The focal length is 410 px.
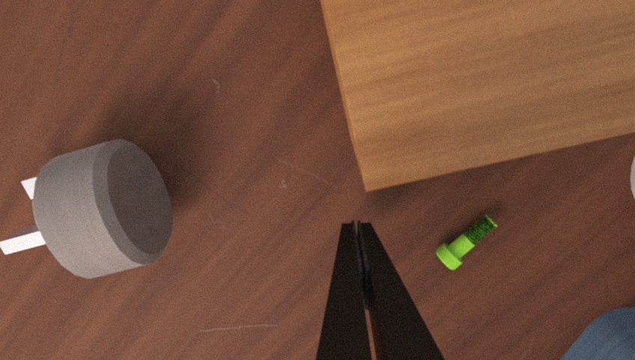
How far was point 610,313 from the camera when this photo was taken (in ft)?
0.531

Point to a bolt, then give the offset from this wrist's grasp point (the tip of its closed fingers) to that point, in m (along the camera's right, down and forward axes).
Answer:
(464, 243), offset (0.039, 0.003, 0.009)

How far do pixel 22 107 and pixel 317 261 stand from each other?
0.114 m

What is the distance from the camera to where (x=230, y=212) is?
0.489 feet

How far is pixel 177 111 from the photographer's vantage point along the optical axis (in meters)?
0.136

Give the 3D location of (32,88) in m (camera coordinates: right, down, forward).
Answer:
(-0.093, -0.030, 0.134)

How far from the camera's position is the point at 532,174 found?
143mm

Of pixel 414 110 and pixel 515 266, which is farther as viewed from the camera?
pixel 515 266

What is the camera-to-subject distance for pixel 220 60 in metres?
0.131

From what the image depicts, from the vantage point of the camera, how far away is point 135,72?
0.433 feet

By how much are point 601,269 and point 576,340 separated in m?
0.033

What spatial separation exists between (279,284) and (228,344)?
0.120 ft

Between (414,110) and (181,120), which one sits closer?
(414,110)

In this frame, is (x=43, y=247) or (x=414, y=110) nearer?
(x=414, y=110)

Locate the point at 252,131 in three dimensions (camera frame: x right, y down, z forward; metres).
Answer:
(-0.022, -0.016, 0.139)

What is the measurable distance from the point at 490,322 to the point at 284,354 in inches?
3.35

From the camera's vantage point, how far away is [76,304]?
0.163 meters

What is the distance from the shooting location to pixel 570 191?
0.146 m

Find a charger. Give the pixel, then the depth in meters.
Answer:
[98, 210], 0.108 meters

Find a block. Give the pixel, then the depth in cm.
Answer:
(478, 80), 8.4 cm
